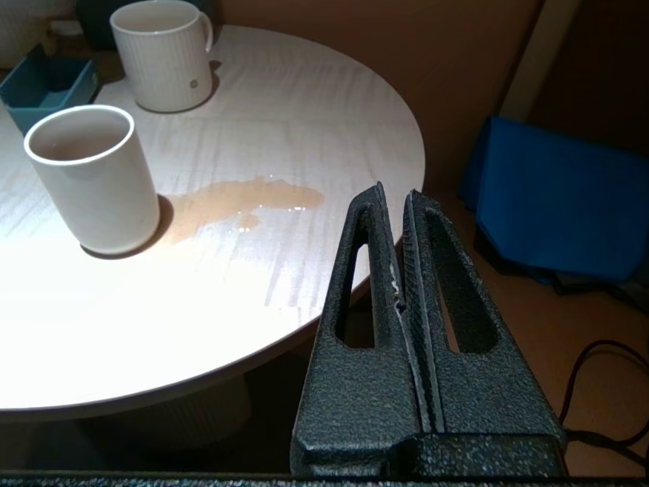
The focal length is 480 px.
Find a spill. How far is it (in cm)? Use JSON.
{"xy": [227, 200], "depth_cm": 43.9}
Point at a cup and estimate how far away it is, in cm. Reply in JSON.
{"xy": [82, 143], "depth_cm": 37.1}
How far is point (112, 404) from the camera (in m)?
0.303
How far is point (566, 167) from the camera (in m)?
0.770
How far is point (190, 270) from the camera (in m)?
0.377
